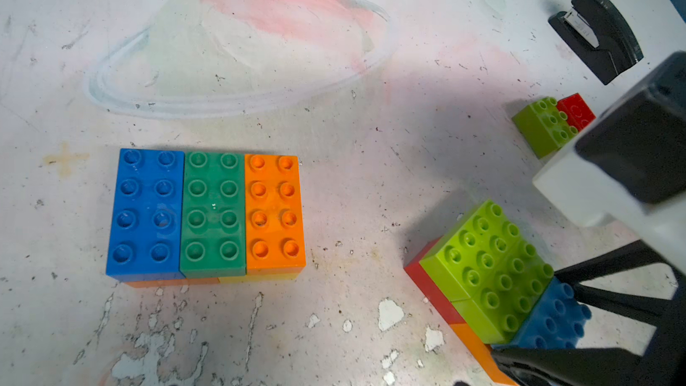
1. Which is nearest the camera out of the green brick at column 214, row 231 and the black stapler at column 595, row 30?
That's the green brick.
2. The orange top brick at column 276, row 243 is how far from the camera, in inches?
6.0 inches.
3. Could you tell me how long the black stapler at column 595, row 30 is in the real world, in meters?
I'd put the black stapler at column 595, row 30 at 0.094 meters.
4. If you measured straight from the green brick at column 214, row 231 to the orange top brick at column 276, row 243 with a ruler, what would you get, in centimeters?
Around 3.3 centimeters.
